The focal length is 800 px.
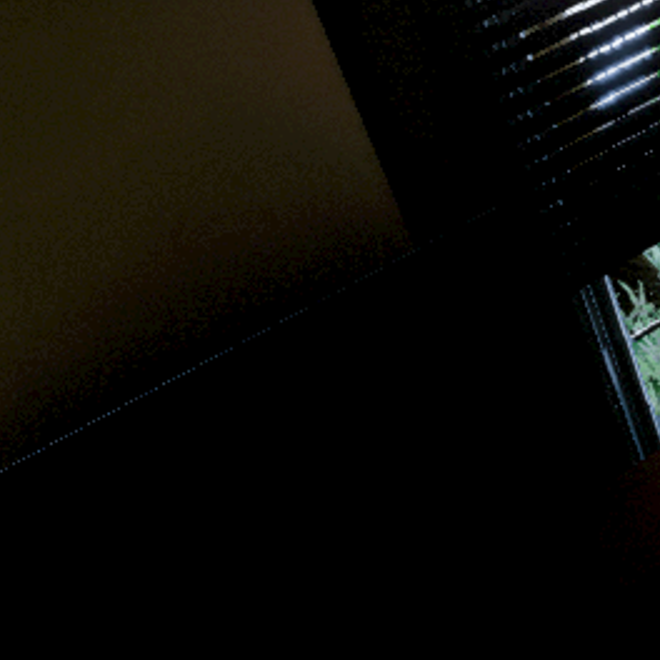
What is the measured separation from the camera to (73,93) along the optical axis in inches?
77.4

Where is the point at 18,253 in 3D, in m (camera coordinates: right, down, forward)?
(-0.73, -0.17, 1.93)

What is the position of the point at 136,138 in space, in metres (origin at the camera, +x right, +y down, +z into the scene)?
(-0.47, -0.45, 2.02)

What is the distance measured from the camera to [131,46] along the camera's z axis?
2.01 m

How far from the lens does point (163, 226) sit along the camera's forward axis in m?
2.04

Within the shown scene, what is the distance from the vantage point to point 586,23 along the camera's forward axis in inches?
98.0

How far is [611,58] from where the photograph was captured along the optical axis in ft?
8.35

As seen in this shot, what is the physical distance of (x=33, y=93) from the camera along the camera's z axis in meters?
1.93

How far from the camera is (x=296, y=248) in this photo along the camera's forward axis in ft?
7.10

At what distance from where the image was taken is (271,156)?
2132mm

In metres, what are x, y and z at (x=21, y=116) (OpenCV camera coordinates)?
(-0.71, -0.48, 1.93)

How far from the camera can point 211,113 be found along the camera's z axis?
2077mm
